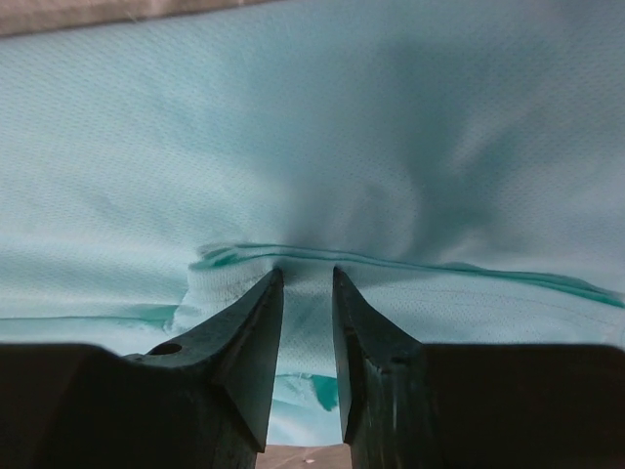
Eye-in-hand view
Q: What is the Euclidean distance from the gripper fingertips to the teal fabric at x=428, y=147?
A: Roughly 2.6 in.
